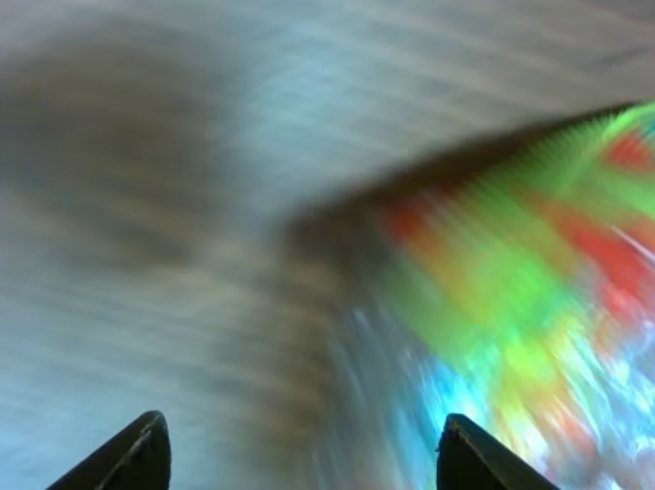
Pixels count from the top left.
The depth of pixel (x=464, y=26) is five inches.
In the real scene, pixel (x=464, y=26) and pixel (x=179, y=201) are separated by three inches, point to point.
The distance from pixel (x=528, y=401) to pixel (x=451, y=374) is one inch.
